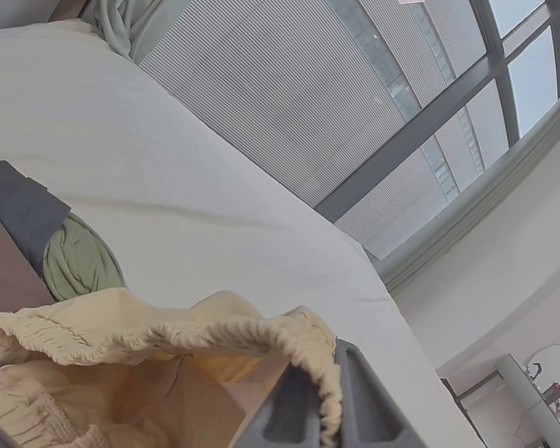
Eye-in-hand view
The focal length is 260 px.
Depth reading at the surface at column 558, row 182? About 4.5 ft.
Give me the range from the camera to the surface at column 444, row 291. About 6.0 ft.
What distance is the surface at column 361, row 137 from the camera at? About 4.7 ft.
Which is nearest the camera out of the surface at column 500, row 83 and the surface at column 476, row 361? The surface at column 500, row 83.
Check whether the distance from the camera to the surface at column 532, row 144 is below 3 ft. Nope.
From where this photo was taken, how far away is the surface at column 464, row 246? About 6.0 ft.
